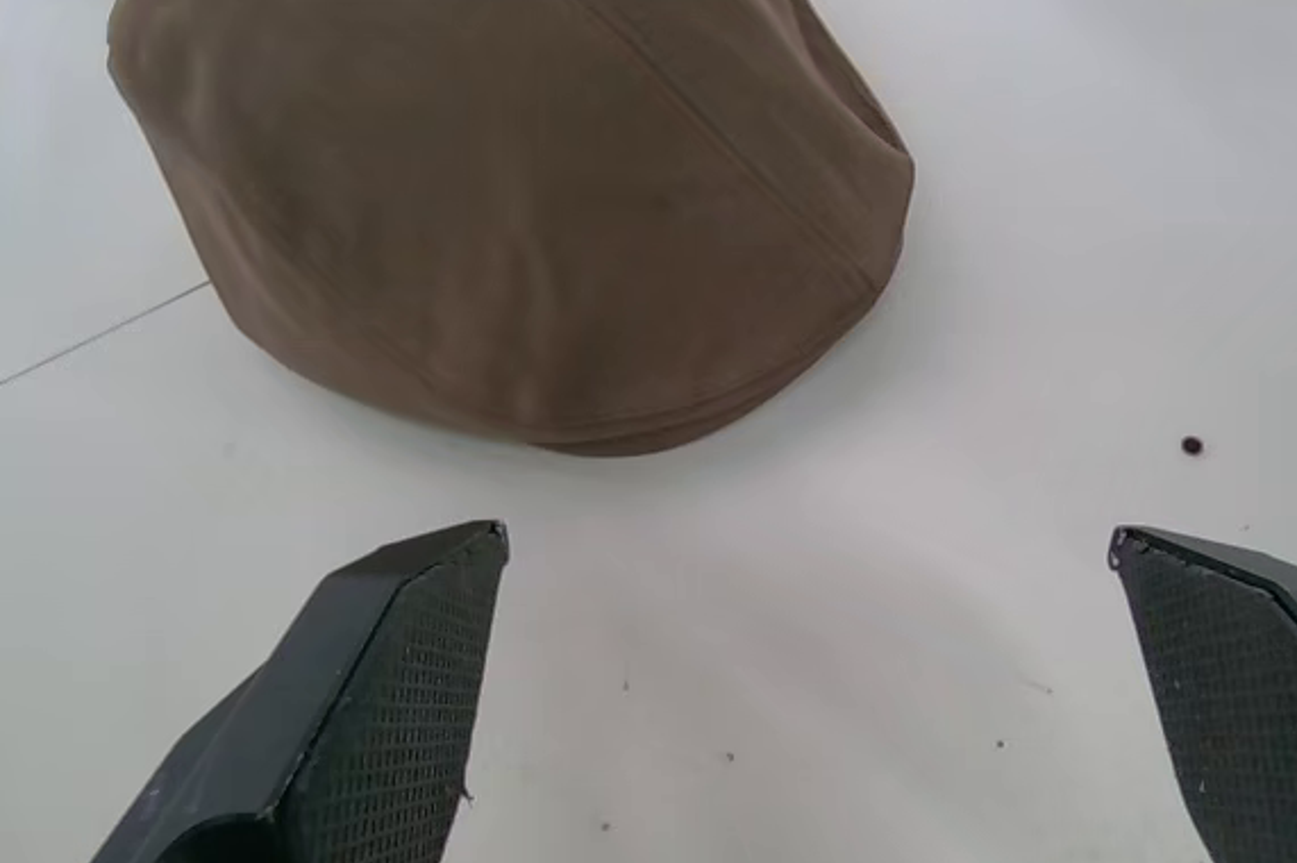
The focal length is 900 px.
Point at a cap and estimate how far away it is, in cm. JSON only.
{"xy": [512, 173], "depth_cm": 21.8}
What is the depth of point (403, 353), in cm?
23.2
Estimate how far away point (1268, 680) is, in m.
0.075
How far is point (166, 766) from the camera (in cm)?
6.1
